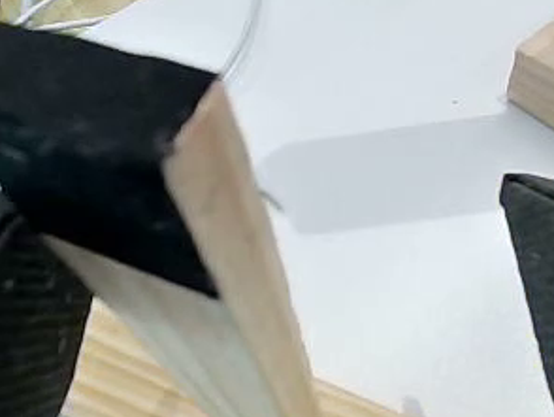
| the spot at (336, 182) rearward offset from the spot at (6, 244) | 13.9 cm |
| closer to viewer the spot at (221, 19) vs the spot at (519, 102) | the spot at (519, 102) |
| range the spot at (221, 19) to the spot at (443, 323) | 18.6 cm |
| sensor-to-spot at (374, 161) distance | 20.9 cm |
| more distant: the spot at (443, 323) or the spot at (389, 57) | the spot at (389, 57) |
